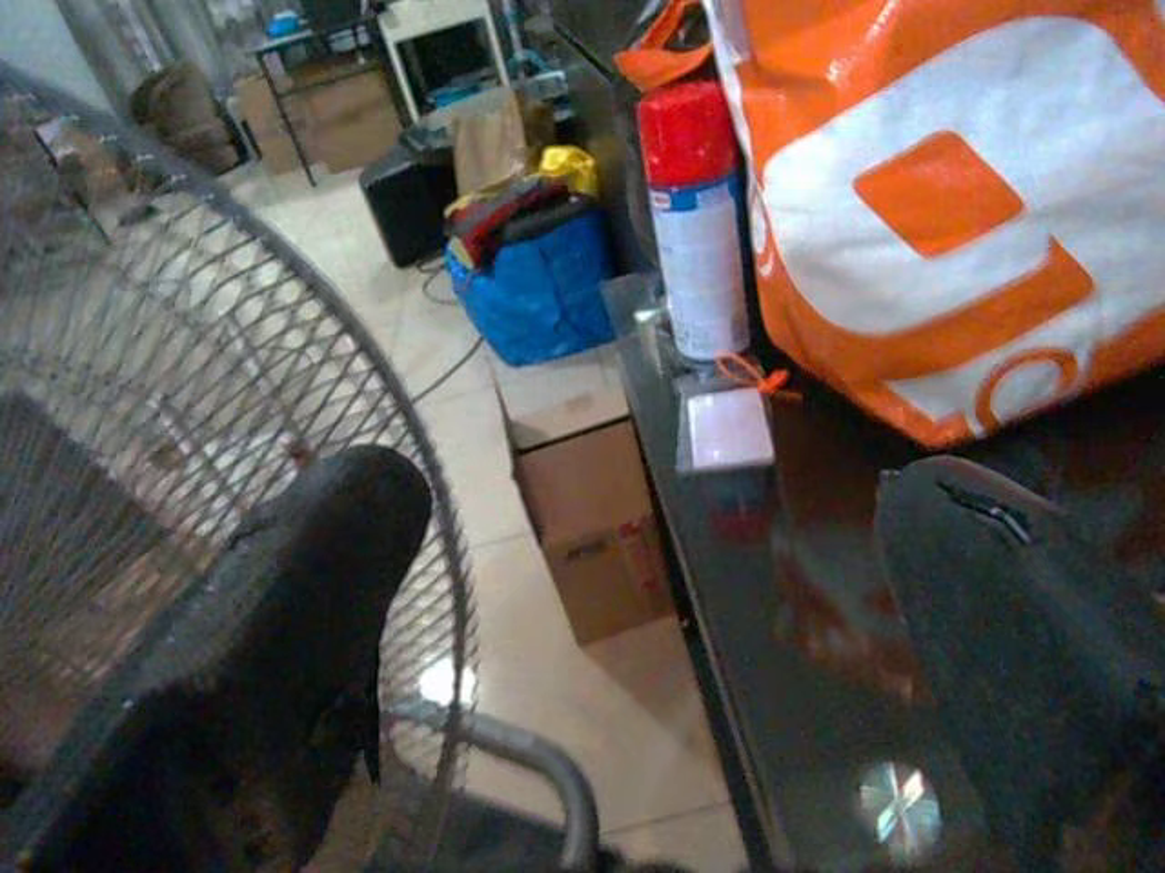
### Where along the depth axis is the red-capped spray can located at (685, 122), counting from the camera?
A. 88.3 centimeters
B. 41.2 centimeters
B

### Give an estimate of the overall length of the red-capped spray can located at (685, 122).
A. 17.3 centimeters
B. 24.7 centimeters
A

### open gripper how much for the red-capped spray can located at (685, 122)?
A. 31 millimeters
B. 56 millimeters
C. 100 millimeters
B

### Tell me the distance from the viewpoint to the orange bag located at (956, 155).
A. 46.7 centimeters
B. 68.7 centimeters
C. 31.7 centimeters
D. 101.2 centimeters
C

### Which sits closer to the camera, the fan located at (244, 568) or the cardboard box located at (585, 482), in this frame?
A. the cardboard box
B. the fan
B

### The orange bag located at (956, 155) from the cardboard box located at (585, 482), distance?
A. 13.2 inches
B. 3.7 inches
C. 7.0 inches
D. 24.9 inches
D

